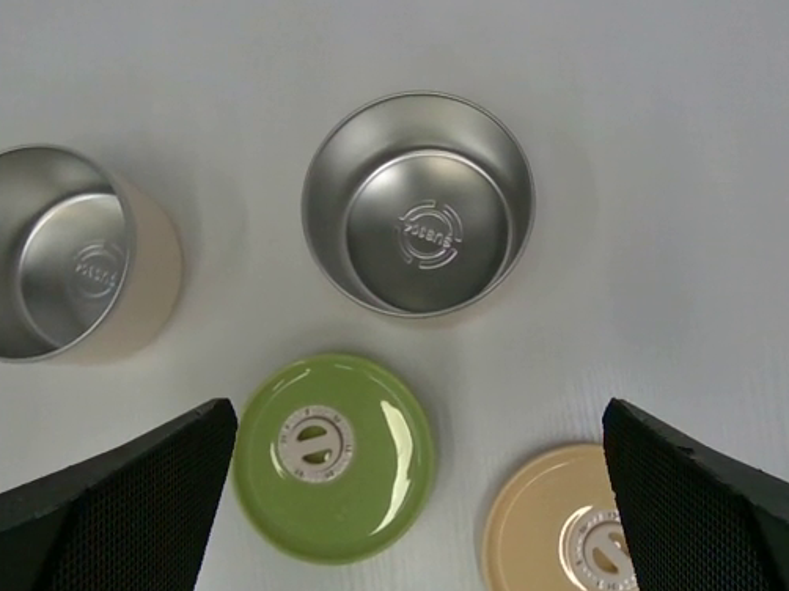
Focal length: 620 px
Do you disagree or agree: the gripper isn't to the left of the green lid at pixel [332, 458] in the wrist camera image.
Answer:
agree
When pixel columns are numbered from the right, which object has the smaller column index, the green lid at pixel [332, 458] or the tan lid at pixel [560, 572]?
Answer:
the tan lid
